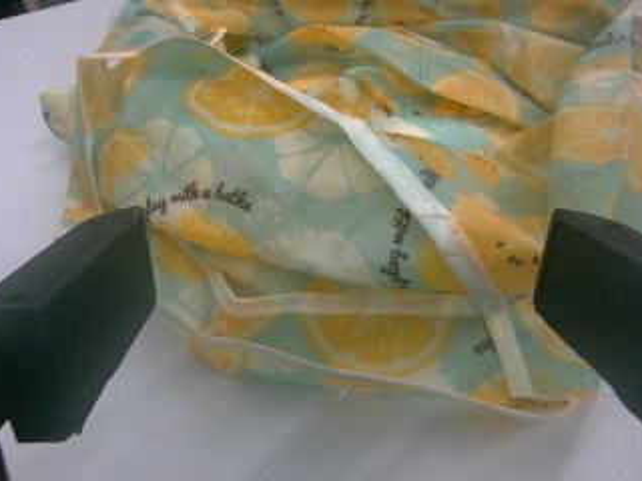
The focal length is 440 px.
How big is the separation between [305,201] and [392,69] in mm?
139

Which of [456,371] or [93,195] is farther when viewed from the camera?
[93,195]

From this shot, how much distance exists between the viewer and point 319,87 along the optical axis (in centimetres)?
21.0

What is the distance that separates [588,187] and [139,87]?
156 mm

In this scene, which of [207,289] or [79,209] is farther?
[79,209]

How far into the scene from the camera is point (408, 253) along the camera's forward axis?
0.124 meters

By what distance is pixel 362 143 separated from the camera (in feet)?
0.425

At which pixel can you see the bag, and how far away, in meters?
(362, 181), 0.132 meters

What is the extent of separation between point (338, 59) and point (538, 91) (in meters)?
0.109

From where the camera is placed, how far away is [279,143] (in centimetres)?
14.2

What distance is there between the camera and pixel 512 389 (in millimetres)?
133

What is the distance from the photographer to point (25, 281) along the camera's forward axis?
0.065 meters

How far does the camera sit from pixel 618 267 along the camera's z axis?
0.238 ft

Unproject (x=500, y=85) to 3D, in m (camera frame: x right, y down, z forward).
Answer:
(0.096, -0.083, 0.233)

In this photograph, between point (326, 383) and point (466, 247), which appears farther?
point (326, 383)

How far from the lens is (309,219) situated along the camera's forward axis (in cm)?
13.3

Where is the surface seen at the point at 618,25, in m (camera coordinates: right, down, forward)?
(0.128, -0.093, 0.187)

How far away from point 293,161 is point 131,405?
0.310ft
